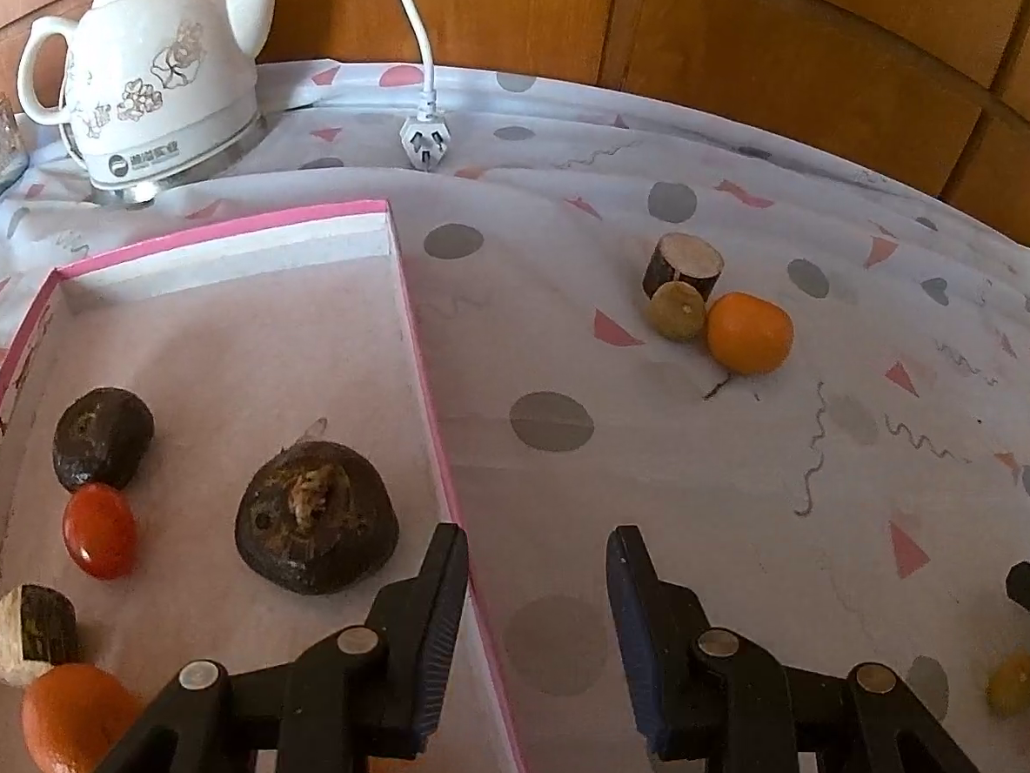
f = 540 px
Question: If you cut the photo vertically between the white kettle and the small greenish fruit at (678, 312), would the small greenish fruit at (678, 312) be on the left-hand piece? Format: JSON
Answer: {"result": "no"}

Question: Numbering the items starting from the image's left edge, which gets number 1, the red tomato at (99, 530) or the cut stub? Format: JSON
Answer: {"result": "the red tomato"}

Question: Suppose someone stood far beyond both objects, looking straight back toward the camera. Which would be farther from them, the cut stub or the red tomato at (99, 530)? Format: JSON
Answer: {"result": "the red tomato"}

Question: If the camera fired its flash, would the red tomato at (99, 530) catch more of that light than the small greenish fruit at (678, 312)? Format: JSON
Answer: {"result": "yes"}

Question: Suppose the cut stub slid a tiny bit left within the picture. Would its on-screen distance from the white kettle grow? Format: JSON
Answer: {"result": "no"}

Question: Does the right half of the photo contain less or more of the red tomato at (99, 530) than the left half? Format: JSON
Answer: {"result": "less"}

